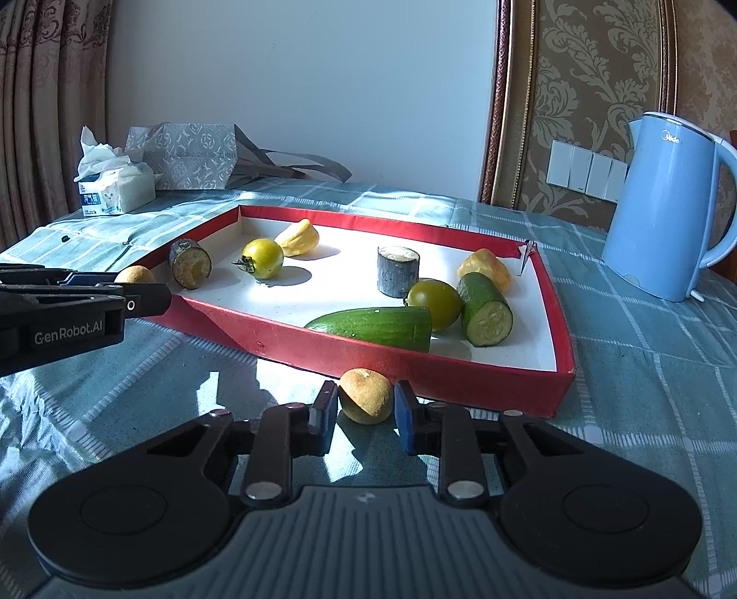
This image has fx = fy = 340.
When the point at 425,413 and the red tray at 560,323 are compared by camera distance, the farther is the red tray at 560,323.
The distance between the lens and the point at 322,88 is 67.8 cm.
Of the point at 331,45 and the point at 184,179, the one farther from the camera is the point at 331,45.
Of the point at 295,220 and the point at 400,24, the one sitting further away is the point at 400,24.
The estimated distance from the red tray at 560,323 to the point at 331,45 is 76.6 cm.
